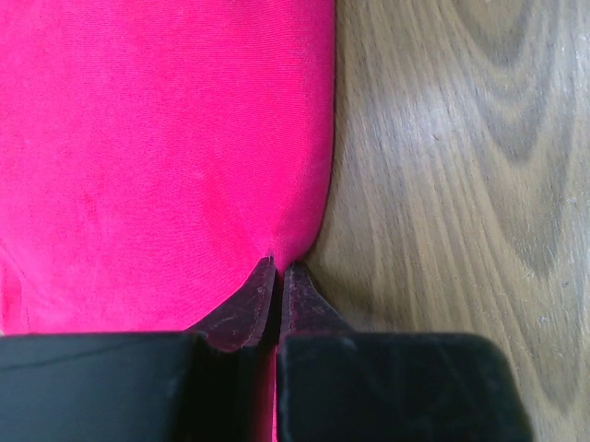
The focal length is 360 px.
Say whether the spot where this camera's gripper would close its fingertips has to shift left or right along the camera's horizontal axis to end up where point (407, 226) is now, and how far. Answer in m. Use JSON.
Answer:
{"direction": "right", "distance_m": 0.045}

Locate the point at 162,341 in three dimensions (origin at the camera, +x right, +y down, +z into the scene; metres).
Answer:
(-0.013, 0.011, 0.035)

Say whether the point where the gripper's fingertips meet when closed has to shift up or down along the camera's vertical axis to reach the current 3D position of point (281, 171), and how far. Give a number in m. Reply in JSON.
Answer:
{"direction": "up", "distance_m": 0.037}

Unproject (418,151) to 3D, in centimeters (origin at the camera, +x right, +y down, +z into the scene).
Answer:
(4.2, -2.6, 12.4)

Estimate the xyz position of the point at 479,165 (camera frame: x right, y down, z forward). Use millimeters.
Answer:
(59, -20, 116)

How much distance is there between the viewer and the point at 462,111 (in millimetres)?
116

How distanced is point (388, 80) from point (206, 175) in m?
0.082

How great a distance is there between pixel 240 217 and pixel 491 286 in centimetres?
9.7

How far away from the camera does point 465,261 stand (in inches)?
4.80

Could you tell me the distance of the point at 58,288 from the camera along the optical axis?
0.659 feet

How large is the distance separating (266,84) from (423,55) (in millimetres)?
57

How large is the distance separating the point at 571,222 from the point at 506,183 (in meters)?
0.021

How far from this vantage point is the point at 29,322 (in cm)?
21.9

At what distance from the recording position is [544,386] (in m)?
0.116

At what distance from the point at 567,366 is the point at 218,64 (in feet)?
0.535

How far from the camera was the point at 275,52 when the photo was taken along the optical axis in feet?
0.437

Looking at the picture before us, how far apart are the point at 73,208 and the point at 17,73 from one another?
81mm

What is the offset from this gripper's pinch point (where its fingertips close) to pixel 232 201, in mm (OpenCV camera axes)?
(-21, -27, 1)

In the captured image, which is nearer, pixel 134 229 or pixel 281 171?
pixel 281 171

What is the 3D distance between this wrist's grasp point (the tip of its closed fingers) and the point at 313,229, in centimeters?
2.1

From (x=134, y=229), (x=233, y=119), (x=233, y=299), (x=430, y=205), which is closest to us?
(x=233, y=299)

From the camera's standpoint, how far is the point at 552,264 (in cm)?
11.0

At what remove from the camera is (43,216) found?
7.74 inches

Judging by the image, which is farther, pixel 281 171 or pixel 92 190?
pixel 92 190

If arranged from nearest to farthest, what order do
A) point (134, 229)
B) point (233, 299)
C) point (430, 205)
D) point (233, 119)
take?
point (233, 299) → point (430, 205) → point (233, 119) → point (134, 229)

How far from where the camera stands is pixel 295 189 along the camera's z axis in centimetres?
13.7

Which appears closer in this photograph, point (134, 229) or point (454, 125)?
point (454, 125)
